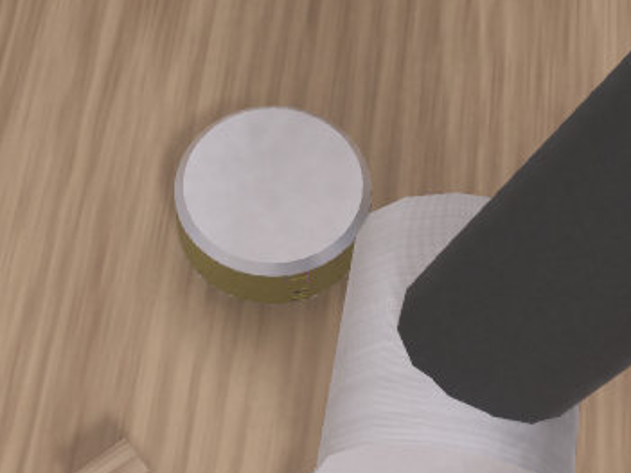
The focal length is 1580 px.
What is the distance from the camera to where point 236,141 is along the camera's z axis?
2.247 ft

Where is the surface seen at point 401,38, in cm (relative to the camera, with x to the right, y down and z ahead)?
(4.1, -9.5, 75.6)

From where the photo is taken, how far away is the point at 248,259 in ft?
2.155

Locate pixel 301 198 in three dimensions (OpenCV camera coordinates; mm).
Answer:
(-6, -16, 672)

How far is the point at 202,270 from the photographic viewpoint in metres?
0.681

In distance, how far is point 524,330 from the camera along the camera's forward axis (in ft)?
1.267

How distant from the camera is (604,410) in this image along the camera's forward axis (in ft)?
2.186

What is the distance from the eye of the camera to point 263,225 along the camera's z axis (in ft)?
2.181

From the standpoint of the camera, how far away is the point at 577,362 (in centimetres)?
38.9

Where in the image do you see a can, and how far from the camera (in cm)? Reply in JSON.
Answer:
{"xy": [272, 204], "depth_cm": 67.0}

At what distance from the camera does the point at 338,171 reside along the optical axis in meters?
0.678
